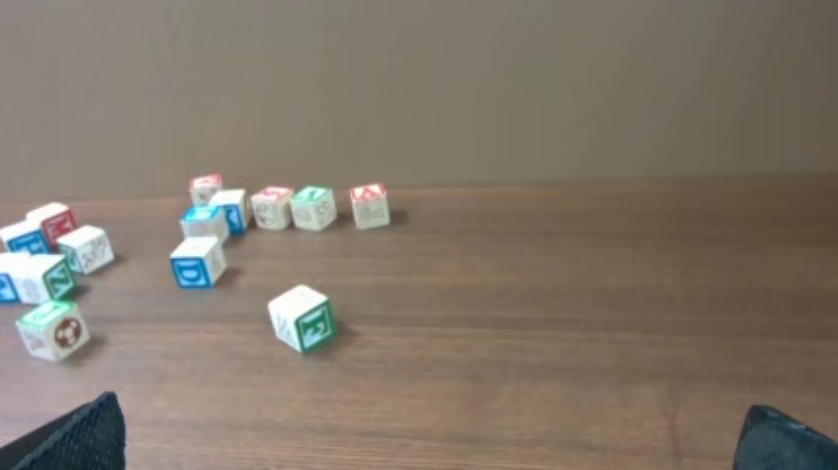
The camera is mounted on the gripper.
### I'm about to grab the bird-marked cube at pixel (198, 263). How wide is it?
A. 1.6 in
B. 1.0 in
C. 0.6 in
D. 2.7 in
A.

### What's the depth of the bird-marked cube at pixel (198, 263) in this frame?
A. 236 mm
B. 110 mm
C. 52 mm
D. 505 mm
D.

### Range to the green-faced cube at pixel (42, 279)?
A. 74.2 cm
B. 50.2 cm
B.

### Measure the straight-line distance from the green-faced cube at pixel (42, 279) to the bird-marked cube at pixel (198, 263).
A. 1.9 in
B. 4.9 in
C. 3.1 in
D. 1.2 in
B.

